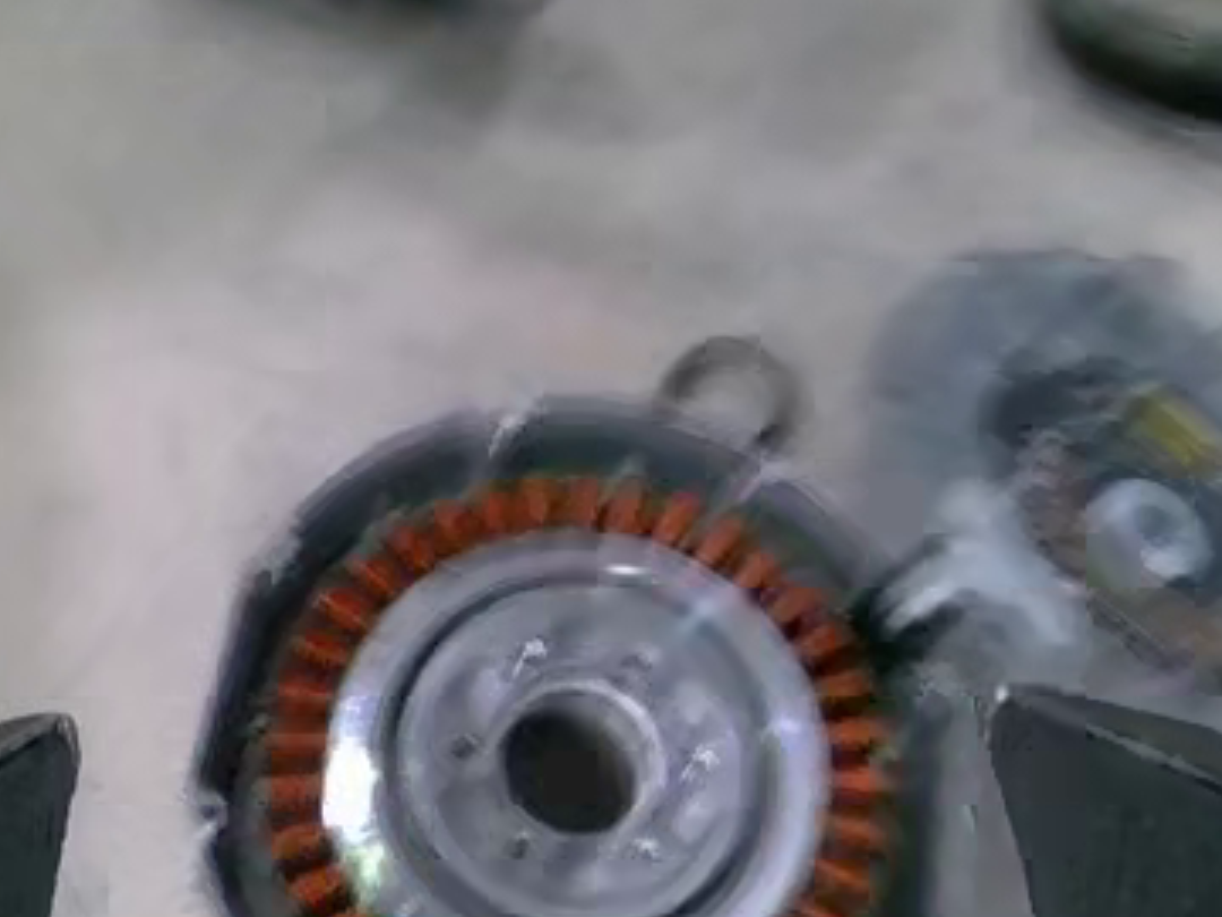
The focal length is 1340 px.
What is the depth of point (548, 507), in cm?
18.2
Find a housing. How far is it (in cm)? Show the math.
Position in the image: (575, 762)
Edges: (218, 885), (912, 683)
Apparent span = sqrt((912 - 218)^2 + (885 - 683)^2) = 723 px
Actual span ≈ 9.2 cm
Distance = focal length * actual span / apparent span = 1340 * 9.2 / 723 = 17.1 cm
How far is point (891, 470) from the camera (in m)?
0.194
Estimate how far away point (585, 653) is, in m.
0.177
